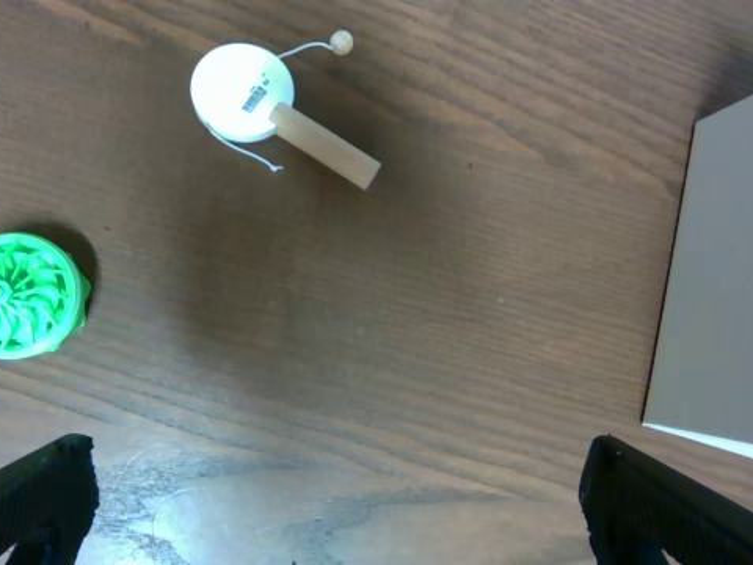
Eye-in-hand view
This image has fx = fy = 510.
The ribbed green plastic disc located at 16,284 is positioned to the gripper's left.
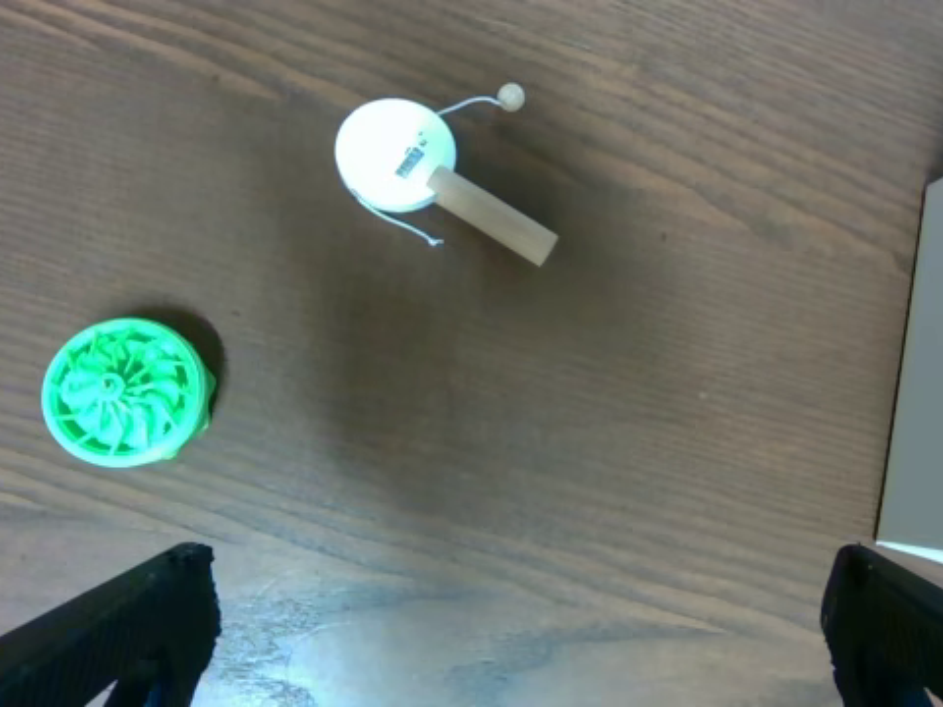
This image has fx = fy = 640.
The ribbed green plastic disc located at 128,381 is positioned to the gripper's left.
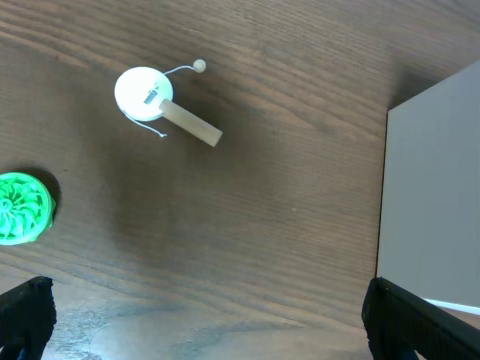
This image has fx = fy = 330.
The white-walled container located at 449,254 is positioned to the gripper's right.
